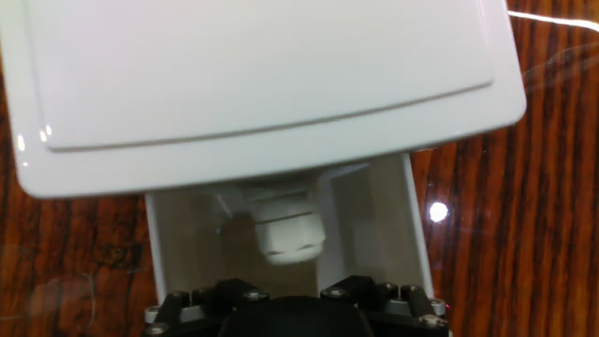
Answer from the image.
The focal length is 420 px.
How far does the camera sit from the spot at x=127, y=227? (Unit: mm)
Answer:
About 329 mm.
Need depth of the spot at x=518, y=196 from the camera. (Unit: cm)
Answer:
I'd say 34.6 cm.
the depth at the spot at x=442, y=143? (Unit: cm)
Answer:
The depth is 14.7 cm.
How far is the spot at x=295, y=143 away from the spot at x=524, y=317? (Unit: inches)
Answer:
11.8 in
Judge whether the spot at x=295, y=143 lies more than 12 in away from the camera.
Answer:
no
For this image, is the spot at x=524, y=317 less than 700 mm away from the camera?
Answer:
yes
